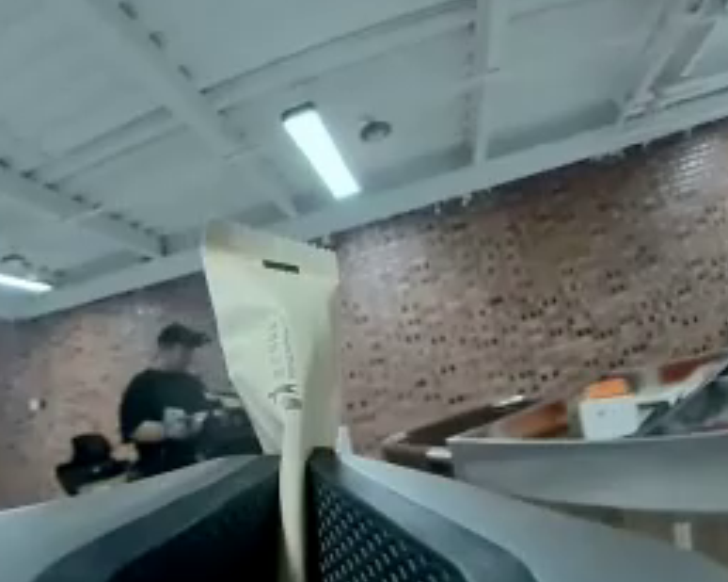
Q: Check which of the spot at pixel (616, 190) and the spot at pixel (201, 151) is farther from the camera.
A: The spot at pixel (616, 190).
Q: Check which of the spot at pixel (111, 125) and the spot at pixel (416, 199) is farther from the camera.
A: The spot at pixel (416, 199).
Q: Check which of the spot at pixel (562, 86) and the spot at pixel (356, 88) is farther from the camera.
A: The spot at pixel (562, 86).
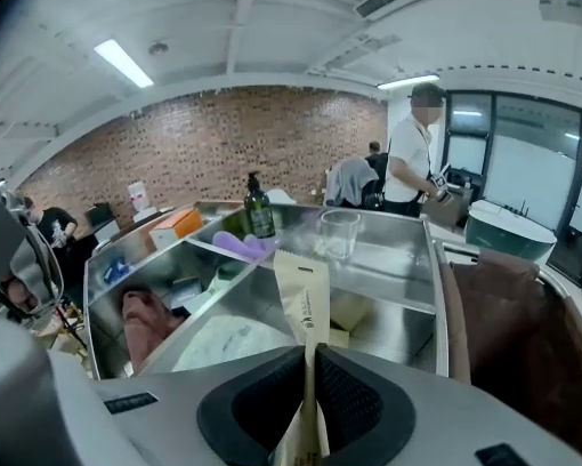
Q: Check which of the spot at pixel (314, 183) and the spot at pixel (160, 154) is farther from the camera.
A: The spot at pixel (314, 183).
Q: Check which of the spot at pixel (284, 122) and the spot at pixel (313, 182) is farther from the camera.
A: The spot at pixel (313, 182).
